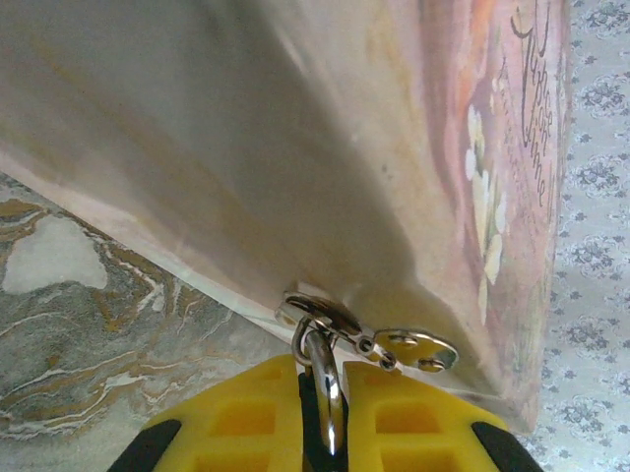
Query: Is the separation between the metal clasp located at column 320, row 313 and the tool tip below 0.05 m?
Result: yes
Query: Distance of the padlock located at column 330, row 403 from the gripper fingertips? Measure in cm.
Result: 2.4 cm
